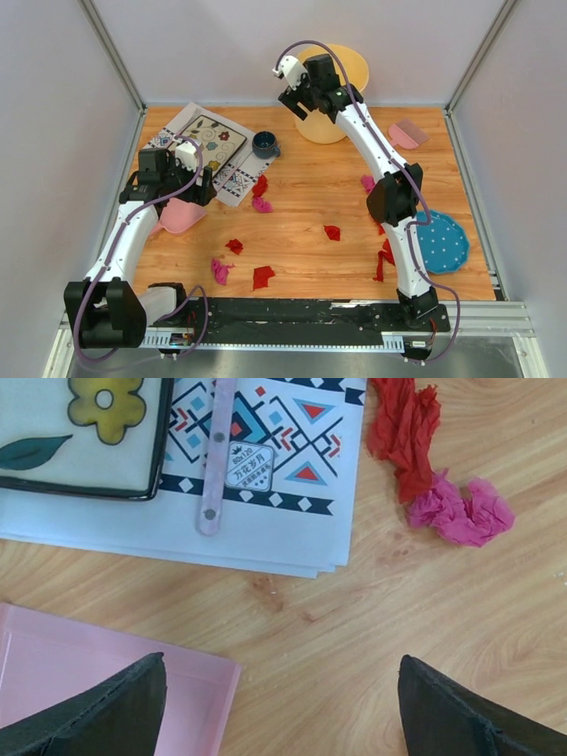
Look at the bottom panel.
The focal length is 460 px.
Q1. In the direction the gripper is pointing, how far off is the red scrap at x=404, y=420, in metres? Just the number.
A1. 0.186

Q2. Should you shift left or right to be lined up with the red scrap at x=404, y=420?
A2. right

